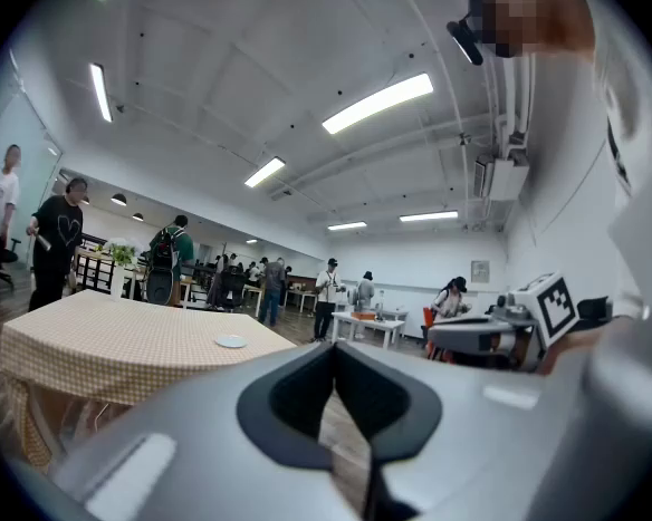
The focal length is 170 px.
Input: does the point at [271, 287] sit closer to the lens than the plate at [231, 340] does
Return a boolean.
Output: False
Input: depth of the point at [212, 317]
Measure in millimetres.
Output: 1003
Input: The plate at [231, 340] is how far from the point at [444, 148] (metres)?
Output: 3.565
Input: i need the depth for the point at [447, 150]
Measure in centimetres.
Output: 211.2
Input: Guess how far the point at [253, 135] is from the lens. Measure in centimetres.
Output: 265.0
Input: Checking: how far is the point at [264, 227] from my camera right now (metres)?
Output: 4.585
